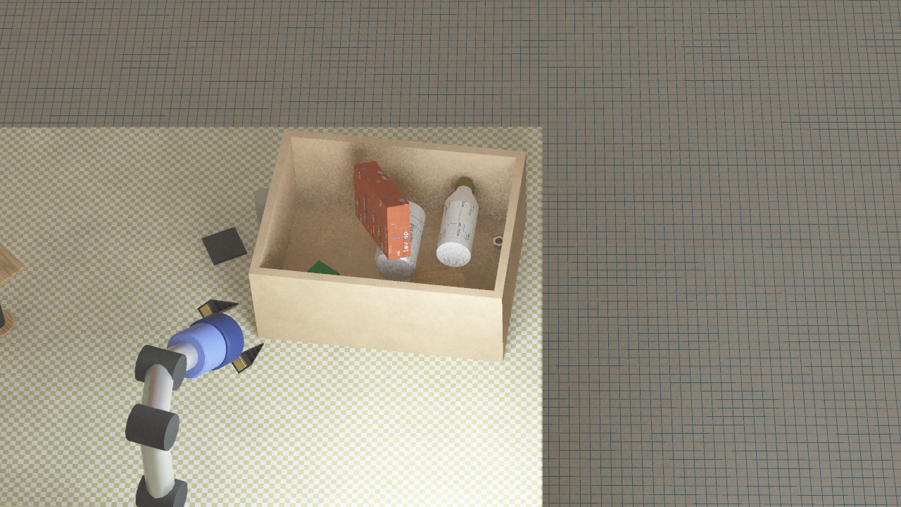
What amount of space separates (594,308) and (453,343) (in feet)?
2.911

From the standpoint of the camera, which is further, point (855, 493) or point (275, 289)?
point (855, 493)

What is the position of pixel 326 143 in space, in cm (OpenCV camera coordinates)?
(-20.3, -18.0, 392.7)

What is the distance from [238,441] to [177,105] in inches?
55.70

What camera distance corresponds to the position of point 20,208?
4.069 metres

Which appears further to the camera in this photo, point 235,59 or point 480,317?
point 235,59

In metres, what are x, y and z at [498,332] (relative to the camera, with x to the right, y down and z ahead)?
(0.076, 0.124, 3.781)

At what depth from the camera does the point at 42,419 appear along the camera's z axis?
3.802m

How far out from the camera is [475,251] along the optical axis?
3.982m

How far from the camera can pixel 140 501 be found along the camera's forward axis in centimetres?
355.3

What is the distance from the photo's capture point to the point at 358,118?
4985 mm

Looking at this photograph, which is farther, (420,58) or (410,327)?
(420,58)

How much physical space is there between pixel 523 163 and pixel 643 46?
127.8 centimetres

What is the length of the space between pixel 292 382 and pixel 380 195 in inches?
13.21

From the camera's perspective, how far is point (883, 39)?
200.00 inches

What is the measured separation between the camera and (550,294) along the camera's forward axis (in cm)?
469.0

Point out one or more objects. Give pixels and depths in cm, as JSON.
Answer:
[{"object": "box", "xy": [382, 210], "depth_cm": 375.4}]

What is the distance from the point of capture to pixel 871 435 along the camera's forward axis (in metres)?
4.468
